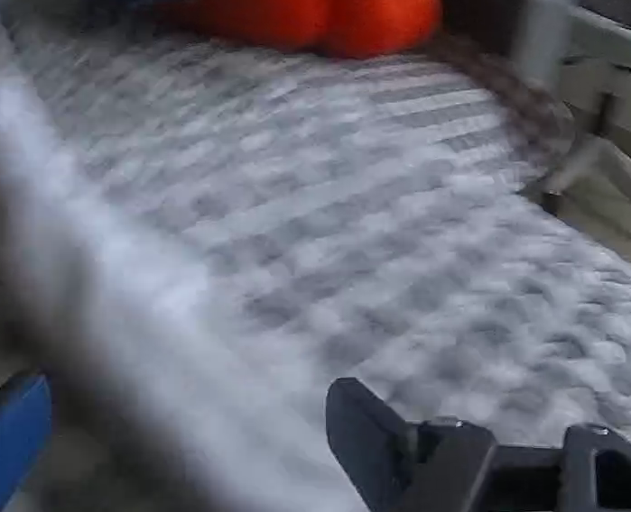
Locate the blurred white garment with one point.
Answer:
(92, 259)

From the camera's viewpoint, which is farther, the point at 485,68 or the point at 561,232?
the point at 485,68

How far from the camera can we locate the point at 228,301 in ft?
0.858

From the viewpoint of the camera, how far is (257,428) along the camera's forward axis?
0.666ft

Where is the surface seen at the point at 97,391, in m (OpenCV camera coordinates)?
(-0.066, 0.043, 0.197)

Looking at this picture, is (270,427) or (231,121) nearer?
(270,427)

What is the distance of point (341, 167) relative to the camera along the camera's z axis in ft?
1.299

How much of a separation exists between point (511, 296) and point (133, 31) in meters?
0.474

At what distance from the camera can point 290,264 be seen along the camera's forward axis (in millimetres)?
300

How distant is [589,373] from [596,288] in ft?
0.288

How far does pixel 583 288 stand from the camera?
0.352 m

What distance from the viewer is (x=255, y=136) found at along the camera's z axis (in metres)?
0.407

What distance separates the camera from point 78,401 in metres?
0.196

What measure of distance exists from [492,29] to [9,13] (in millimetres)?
562

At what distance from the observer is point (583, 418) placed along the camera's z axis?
25.5 cm

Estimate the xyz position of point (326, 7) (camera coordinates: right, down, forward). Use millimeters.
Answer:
(17, -251, 655)

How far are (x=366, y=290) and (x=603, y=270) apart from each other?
0.555 ft

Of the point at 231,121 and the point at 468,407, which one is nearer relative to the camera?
the point at 468,407
